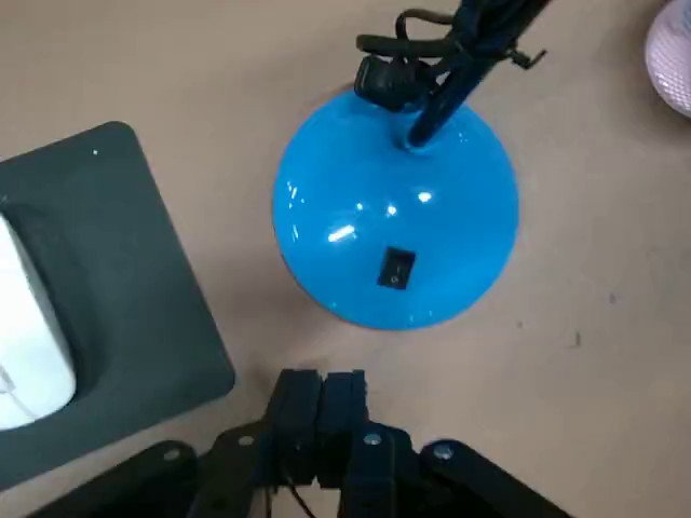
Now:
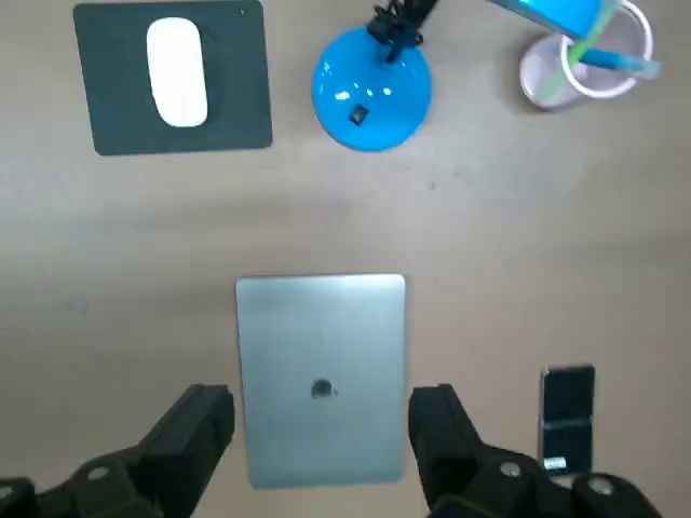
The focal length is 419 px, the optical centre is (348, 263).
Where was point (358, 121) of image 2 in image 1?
[399, 281]
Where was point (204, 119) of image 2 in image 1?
[73, 391]
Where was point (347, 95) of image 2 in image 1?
[350, 231]
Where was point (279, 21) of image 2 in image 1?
[172, 143]
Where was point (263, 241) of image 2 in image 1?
out of view
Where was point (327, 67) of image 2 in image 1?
[295, 190]
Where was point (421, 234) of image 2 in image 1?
[590, 438]
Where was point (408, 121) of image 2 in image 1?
[488, 237]
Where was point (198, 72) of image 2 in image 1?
[27, 303]
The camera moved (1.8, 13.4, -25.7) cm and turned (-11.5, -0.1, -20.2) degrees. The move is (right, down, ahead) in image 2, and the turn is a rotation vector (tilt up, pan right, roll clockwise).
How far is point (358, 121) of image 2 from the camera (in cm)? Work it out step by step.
Same point in image 1: (399, 281)
Lens distortion: small
With the camera's turn undone = (399, 281) rotated by (11.5, 0.1, 20.2) degrees = (405, 215)
Shift in y = 215 - 121 = 94 px
Pixels from centre = 215 - 263 = -48 px
Depth = (focal length * move down - pixels from centre * move ahead) / shift = (419 * 13.4 - (-48) * (-25.7)) / 94 = (5614.6 - 1233.6) / 94 = 4381 / 94 = 46.6 cm
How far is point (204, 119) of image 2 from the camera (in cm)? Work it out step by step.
Same point in image 1: (73, 391)
Lens distortion: small
With the camera's turn undone = (73, 391) rotated by (11.5, 0.1, 20.2) degrees = (66, 206)
Shift in x = 66 - 204 = -138 px
Pixels from centre = 66 - 348 = -282 px
Depth = (focal length * move right - pixels from centre * move ahead) / shift = (419 * 1.8 - (-282) * (-25.7)) / (-138) = (754.2 - 7247.4) / (-138) = -6493.2 / (-138) = 47.1 cm
